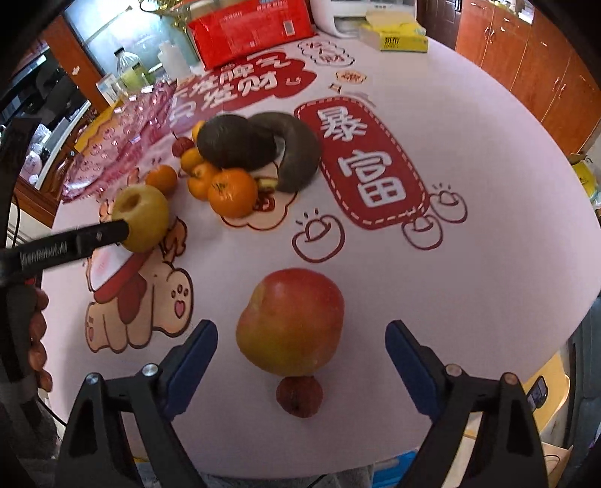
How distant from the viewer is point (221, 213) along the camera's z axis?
0.189 m

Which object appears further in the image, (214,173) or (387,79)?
(387,79)

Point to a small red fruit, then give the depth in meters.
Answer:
(299,396), 0.128 meters

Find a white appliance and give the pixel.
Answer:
(341, 11)

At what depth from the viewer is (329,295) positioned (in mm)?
124

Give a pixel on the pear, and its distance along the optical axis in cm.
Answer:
[140,217], 17.1 cm

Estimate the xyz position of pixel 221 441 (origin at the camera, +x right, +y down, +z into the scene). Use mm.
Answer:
(-68, 156, 141)

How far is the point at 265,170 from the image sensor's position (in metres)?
0.224

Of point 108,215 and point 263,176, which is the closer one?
point 263,176

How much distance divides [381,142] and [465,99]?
0.231m

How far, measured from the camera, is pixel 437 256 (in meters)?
0.168

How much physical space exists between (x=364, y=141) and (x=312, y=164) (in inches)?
3.01

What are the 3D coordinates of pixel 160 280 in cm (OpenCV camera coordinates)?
(-14.1, 2.2, 19.9)

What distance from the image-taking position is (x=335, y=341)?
12.3cm

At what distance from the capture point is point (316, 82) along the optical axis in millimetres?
279

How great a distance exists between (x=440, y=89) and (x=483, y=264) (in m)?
0.304

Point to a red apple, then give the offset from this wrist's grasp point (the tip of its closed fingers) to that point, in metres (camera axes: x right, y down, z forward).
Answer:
(291,322), offset (-0.006, -0.004, -0.016)

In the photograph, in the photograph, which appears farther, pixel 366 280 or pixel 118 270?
pixel 118 270

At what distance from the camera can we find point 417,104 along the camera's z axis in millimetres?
237

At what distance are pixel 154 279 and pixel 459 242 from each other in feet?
0.973

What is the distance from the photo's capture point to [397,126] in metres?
0.224
